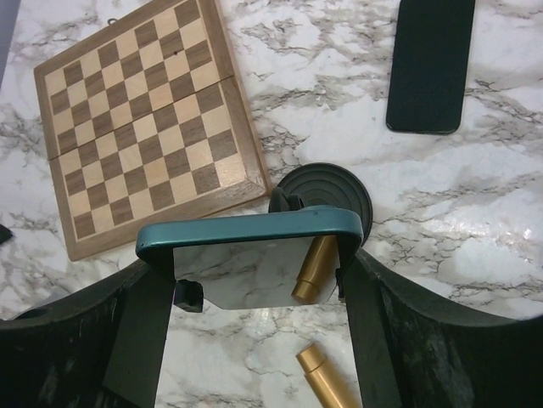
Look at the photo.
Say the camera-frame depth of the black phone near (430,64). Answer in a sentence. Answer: That's 33.8 cm.
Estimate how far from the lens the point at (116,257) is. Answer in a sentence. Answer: I'd say 44.4 cm.
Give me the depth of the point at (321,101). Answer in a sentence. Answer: The camera is 37.5 cm from the point at (321,101).
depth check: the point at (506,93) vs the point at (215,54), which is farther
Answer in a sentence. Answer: That would be the point at (215,54).
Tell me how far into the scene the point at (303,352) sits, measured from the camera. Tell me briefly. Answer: Roughly 34.1 cm from the viewpoint.
